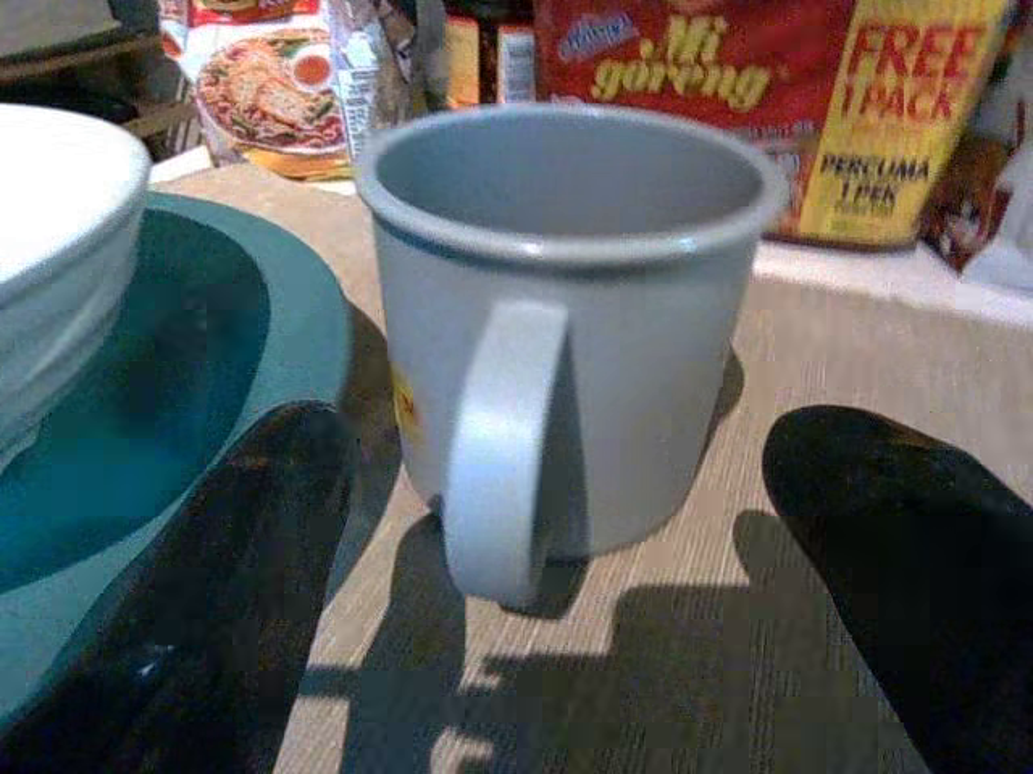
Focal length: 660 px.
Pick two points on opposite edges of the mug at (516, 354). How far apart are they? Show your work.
True span ≈ 6.6 cm
Edge pixels: (396, 375), (735, 317)
Apparent span = √((735 − 396)² + (375 − 317)²) = 344 px
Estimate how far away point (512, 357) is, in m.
0.10
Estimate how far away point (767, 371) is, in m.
0.20
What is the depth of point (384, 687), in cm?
12.0
